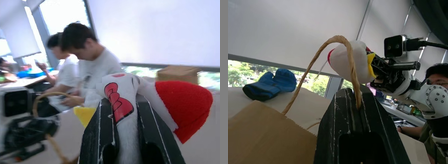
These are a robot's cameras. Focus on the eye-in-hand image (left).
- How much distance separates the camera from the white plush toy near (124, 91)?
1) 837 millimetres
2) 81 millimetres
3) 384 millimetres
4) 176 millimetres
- 2
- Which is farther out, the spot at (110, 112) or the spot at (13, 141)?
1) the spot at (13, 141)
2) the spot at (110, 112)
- 1
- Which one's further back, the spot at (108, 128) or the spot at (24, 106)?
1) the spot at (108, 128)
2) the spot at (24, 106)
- 2
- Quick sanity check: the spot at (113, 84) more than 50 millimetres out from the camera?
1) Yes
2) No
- 1
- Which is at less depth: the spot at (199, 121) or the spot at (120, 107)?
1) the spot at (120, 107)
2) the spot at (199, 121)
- 1
